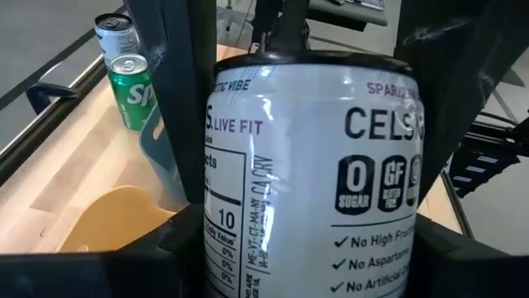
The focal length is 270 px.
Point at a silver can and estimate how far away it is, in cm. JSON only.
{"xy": [315, 118], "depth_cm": 4.9}
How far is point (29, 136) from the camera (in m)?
0.417
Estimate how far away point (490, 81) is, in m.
0.063
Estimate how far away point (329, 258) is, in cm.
5.0
